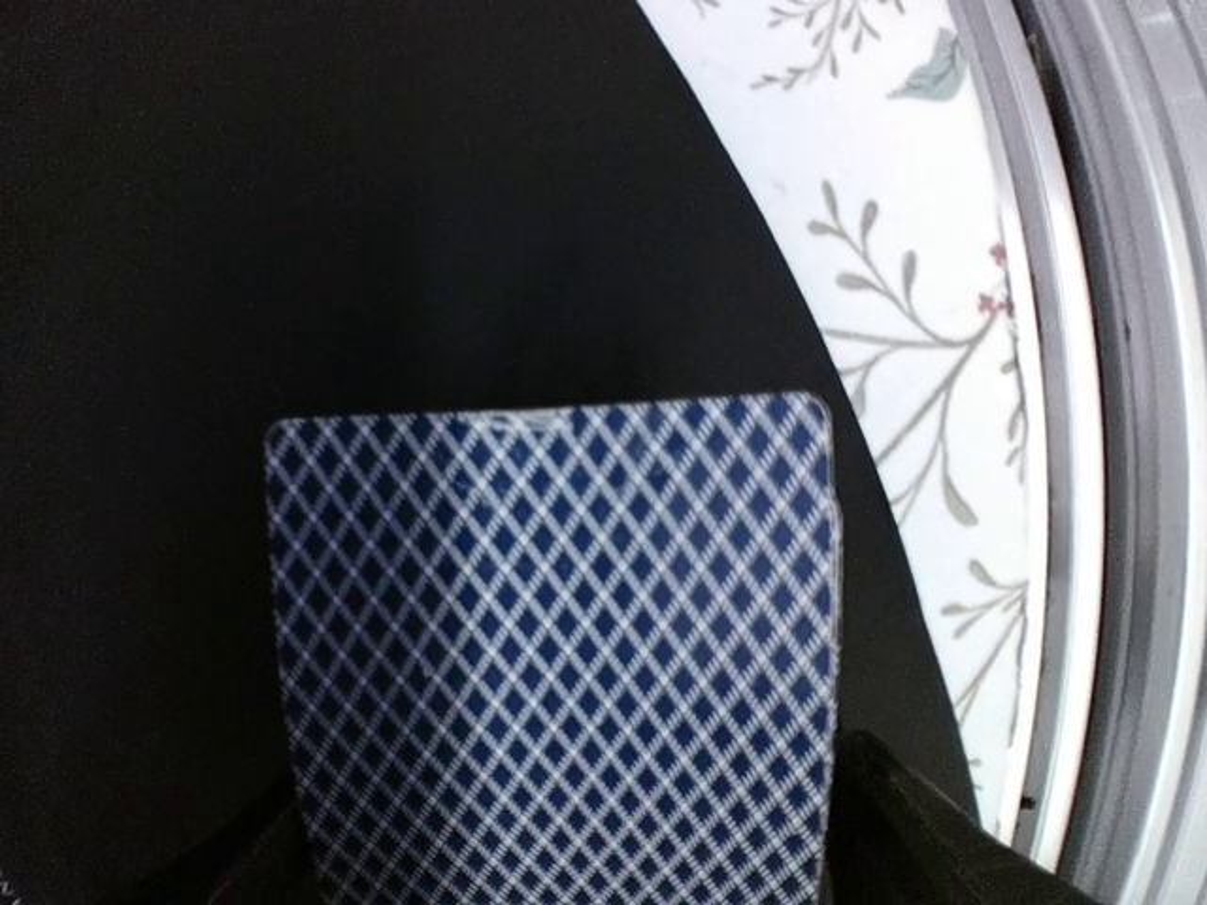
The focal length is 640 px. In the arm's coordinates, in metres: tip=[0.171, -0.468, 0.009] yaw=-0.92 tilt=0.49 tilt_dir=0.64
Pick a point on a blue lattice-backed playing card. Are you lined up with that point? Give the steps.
Blue lattice-backed playing card: at (557, 643)
Going straight down, the gripper lands at: (601, 769)
Offset right in the picture: about -0.004 m
Offset up in the picture: about 0.031 m
Picture right, in the arm's axes = (cos(yaw), sin(yaw)) = (cos(-0.92), sin(-0.92)) = (0.606, -0.796)
Picture up, in the arm's axes = (-sin(yaw), cos(yaw)) = (0.796, 0.606)
Move = offset right * picture right + offset up * picture up = -0.004 * (0.606, -0.796) + 0.031 * (0.796, 0.606) = (0.022, 0.022) m
Goal = tip + move = (0.171, -0.468) + (0.022, 0.022) = (0.193, -0.446) m
Distance to move = sqrt(0.022^2 + 0.022^2) = 0.031 m
Lined up (within 0.02 m)? 0.031 >= 0.02, so no
